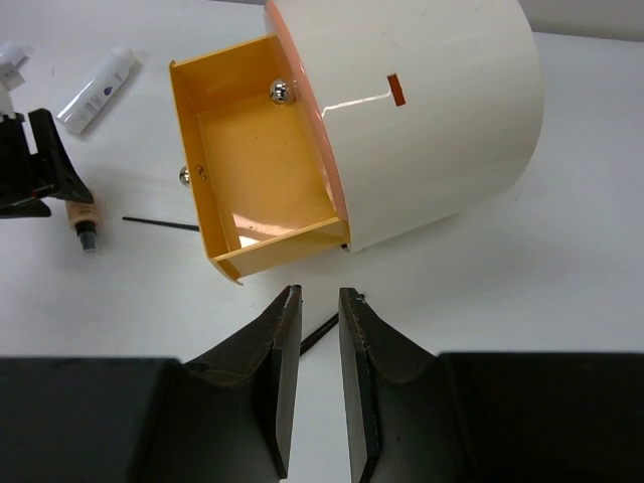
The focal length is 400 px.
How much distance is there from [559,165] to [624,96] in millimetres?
143

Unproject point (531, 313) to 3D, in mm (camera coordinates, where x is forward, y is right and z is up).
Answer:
(437, 237, -82)

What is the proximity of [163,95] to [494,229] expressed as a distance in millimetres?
512

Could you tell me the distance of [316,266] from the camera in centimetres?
48.3

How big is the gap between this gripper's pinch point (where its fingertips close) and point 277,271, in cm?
34.2

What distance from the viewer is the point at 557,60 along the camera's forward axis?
548 mm

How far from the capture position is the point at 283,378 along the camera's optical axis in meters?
0.108

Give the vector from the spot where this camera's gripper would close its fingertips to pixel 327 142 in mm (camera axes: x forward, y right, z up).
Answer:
(119, 6, 87)

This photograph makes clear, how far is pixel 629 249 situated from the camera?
0.451 m

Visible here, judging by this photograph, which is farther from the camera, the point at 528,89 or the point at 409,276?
the point at 409,276

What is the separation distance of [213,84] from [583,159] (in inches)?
17.94

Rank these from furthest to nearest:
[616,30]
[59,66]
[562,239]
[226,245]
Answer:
[59,66] > [616,30] > [562,239] > [226,245]

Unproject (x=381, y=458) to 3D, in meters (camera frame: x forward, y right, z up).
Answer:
(0.066, 0.011, -0.036)

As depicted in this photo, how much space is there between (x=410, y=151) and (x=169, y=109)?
1.465 feet

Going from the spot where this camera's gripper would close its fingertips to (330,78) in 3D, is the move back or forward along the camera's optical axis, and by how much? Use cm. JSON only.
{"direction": "forward", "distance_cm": 11.5}

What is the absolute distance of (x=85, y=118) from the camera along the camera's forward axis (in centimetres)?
58.7

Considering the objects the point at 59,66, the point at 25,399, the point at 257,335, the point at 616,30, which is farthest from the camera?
the point at 59,66

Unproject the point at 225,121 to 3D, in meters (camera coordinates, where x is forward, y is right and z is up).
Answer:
(0.445, -0.104, 0.134)

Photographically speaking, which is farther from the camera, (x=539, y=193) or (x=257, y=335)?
(x=539, y=193)

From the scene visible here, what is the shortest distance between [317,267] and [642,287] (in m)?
0.365

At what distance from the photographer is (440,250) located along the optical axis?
18.62 inches

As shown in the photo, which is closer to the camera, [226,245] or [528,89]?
[528,89]

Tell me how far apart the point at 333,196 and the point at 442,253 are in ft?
0.729

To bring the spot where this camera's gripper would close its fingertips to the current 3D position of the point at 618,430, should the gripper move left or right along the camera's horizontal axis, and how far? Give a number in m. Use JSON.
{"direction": "right", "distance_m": 0.022}

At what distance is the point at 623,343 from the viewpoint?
0.418m

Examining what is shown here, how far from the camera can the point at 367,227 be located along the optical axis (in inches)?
12.74

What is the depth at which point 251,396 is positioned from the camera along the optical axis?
6.7 centimetres
